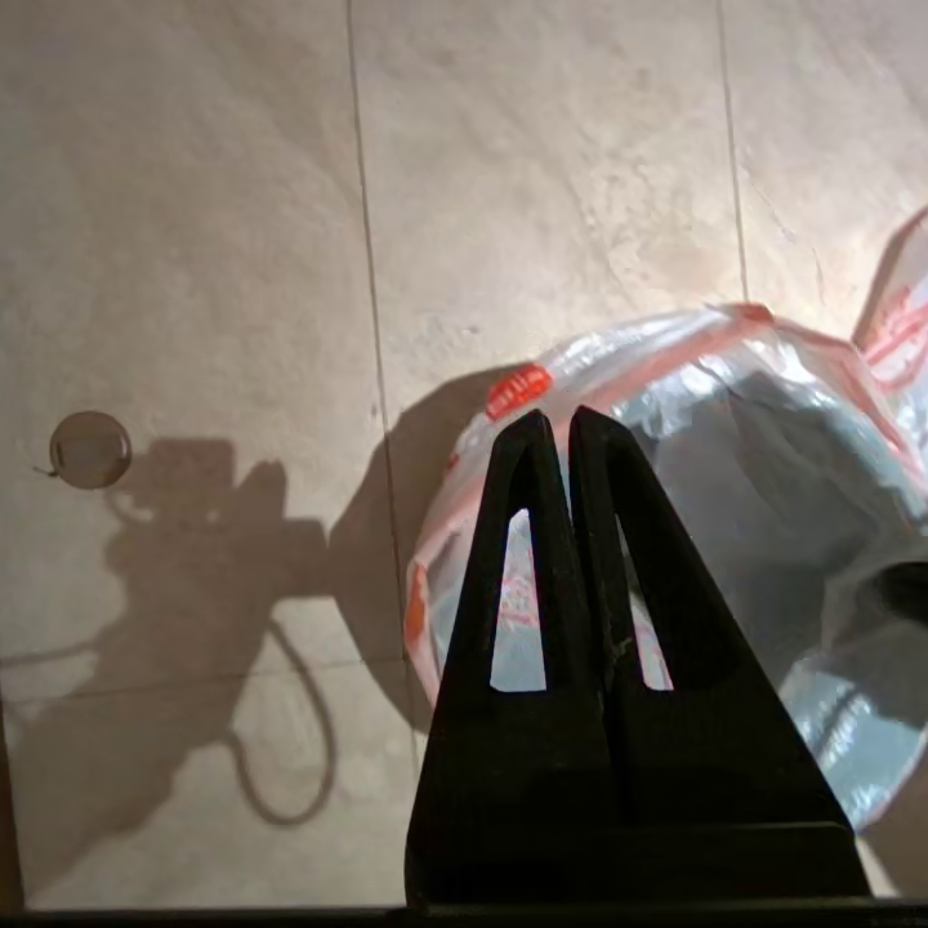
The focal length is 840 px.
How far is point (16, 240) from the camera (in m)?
0.578
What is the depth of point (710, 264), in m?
0.655
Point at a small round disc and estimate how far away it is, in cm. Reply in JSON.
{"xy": [89, 450], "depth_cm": 59.7}
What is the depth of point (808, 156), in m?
0.663
